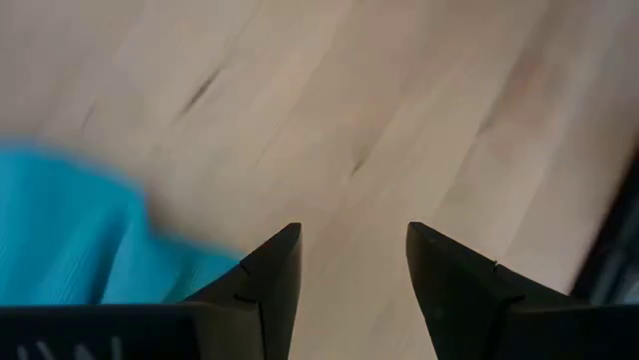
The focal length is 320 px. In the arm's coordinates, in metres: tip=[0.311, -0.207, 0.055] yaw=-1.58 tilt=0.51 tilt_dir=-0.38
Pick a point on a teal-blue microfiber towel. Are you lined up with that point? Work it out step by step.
Teal-blue microfiber towel: at (81, 240)
Where the gripper would land: (320, 234)
Offset right in the image: about -0.105 m
Offset up in the image: about -0.002 m
Image right, in the arm's axes = (cos(yaw), sin(yaw)) = (cos(-1.58), sin(-1.58)) = (-0.009, -1.000)
Image up, in the arm's axes = (-sin(yaw), cos(yaw)) = (1.000, -0.009)
Move = offset right * image right + offset up * image up = -0.105 * (-0.009, -1.000) + (-0.002) * (1.000, -0.009) = (-0.001, 0.105) m
New position = tip + move = (0.311, -0.207) + (-0.001, 0.105) = (0.310, -0.102) m
Distance to move = sqrt((-0.001)^2 + 0.105^2) = 0.105 m
Lined up (within 0.02 m)? 0.105 >= 0.02, so no
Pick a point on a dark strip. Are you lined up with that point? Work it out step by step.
Dark strip: at (622, 249)
Where the gripper would land: (320, 234)
Offset right in the image: about 0.179 m
Offset up in the image: about -0.010 m
Image right, in the arm's axes = (cos(yaw), sin(yaw)) = (cos(-1.58), sin(-1.58)) = (-0.009, -1.000)
Image up, in the arm's axes = (-sin(yaw), cos(yaw)) = (1.000, -0.009)
Move = offset right * image right + offset up * image up = 0.179 * (-0.009, -1.000) + (-0.010) * (1.000, -0.009) = (-0.012, -0.179) m
New position = tip + move = (0.311, -0.207) + (-0.012, -0.179) = (0.299, -0.386) m
Distance to move = sqrt((-0.012)^2 + (-0.179)^2) = 0.179 m
Lined up (within 0.02 m)? 0.179 >= 0.02, so no
